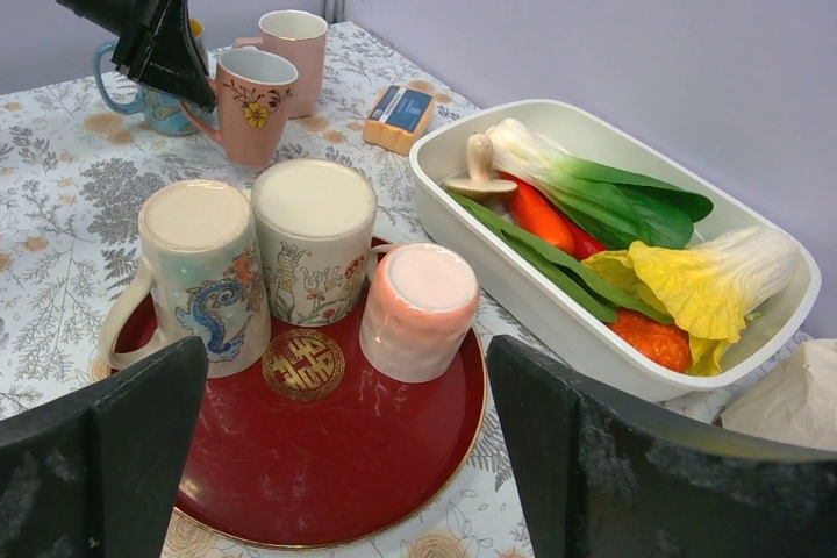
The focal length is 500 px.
> Would pushing the pink mug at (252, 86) toward the gripper mean moving it rightward in the camera's view?
Yes.
> Suppose the pink mug stays put and the gripper edges left from the camera's view. Does the gap between them shrink?
Yes.
